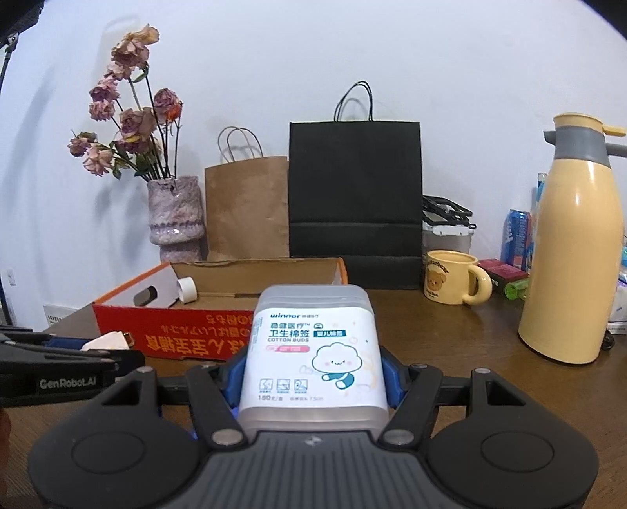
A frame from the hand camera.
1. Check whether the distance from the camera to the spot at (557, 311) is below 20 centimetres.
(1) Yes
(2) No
2
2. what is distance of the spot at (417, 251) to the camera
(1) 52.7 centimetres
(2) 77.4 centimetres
1
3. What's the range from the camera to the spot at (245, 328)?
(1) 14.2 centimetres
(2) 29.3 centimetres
2
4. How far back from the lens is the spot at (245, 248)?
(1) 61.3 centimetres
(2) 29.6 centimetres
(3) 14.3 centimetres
1
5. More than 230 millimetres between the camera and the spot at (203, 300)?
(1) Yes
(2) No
1
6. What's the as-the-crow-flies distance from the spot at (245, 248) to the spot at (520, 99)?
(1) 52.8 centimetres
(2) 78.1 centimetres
2
